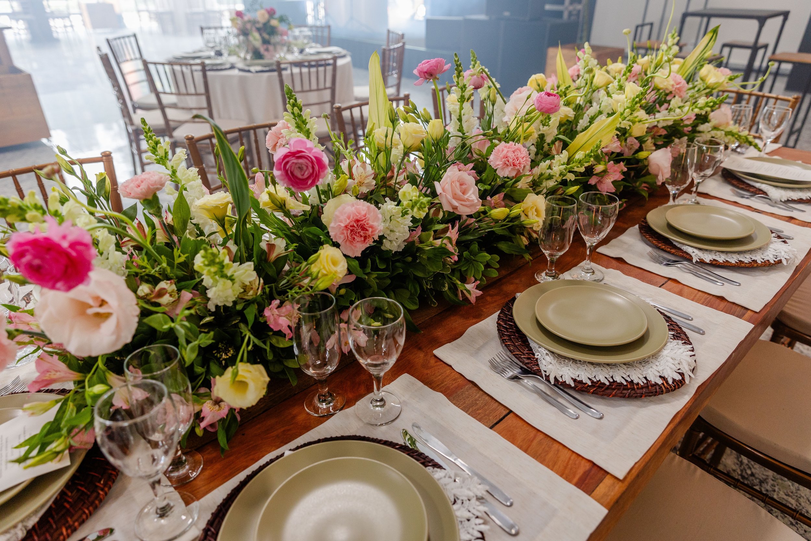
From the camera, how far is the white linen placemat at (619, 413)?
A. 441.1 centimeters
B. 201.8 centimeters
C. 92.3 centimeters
C
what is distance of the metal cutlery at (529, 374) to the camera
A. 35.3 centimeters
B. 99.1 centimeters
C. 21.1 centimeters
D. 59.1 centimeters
B
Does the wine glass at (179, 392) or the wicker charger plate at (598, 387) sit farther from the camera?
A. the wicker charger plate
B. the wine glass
A
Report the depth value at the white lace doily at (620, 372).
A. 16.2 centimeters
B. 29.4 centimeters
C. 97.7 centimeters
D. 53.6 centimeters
C
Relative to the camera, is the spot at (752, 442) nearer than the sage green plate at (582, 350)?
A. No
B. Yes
A
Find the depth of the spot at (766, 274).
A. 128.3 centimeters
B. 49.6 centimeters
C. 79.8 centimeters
A
